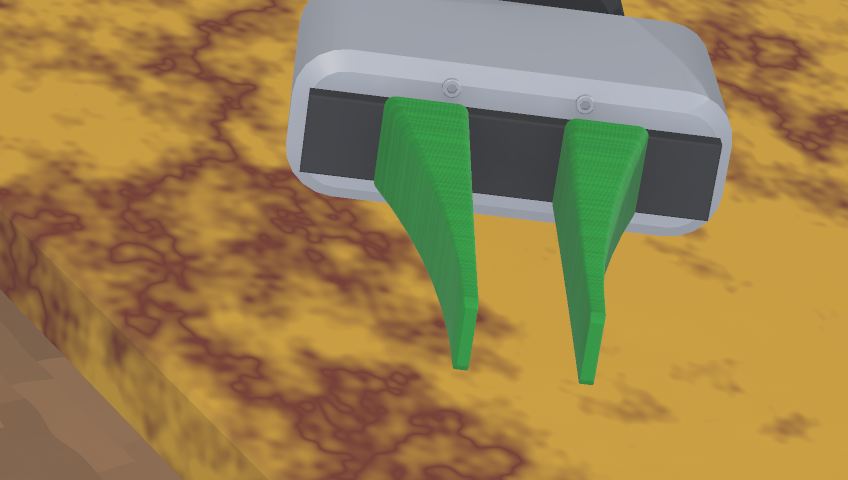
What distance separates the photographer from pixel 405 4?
0.729 meters

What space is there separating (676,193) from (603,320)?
112 mm

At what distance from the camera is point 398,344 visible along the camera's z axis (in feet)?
2.765

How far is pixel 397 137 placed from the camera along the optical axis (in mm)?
675

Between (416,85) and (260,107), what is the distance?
267 mm

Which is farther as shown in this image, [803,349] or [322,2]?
[803,349]

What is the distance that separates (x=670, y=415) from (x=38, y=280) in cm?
20.0

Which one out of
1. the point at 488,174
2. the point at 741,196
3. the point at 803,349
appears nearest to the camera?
the point at 488,174

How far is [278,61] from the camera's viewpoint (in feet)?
3.224

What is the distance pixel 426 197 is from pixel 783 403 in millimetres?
250

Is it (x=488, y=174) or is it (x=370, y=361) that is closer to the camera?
(x=488, y=174)

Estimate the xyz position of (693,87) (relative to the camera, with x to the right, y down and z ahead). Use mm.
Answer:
(69, -39, 700)

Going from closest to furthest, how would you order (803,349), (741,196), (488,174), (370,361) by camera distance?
(488,174) → (370,361) → (803,349) → (741,196)

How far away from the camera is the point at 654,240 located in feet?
3.058

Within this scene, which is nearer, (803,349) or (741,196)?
(803,349)

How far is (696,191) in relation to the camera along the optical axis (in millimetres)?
696

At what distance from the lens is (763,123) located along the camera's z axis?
3.361 feet

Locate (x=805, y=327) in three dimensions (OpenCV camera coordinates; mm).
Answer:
(126, 29, 905)

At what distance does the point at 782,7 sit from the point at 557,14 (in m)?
0.396

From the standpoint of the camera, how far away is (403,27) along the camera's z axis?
712mm

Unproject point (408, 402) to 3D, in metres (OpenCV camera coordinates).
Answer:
(-0.005, 0.049, 0.817)

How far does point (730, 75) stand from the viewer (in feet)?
3.455

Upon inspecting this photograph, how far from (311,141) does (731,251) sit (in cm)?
28.3
